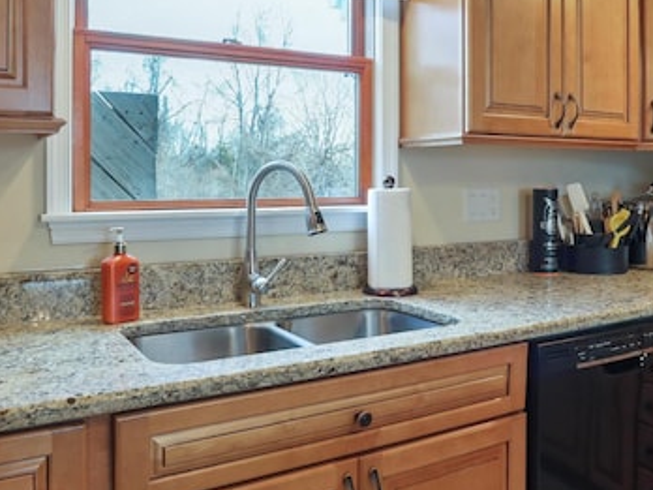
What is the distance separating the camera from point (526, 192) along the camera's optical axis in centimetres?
240

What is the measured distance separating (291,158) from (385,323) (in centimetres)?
57

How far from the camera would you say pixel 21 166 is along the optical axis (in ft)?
5.29

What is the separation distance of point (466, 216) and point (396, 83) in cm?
53

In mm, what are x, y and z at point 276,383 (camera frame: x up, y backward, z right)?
(-255, -1276, -91)

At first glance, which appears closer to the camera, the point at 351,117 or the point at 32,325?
the point at 32,325

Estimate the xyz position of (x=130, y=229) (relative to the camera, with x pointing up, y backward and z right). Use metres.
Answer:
(0.04, -1.73, -0.51)

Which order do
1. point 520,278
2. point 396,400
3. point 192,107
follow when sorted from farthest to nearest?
point 520,278
point 192,107
point 396,400

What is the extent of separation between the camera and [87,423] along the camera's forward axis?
3.78ft

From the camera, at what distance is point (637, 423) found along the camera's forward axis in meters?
1.78

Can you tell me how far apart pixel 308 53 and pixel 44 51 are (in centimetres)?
87

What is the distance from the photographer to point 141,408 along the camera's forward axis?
1.17 meters

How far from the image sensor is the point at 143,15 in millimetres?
1768

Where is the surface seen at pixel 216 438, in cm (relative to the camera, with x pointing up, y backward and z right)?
(-34, -124, -20)

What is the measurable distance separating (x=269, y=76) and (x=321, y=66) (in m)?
0.18

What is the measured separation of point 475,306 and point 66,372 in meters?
1.04

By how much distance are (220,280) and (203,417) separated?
66 cm

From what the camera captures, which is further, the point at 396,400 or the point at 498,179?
the point at 498,179

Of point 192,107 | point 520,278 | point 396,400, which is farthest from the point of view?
point 520,278

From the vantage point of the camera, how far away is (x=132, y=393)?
1.15 metres

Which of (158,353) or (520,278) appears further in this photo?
(520,278)

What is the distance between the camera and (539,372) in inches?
62.8

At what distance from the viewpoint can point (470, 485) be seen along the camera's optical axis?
5.10ft
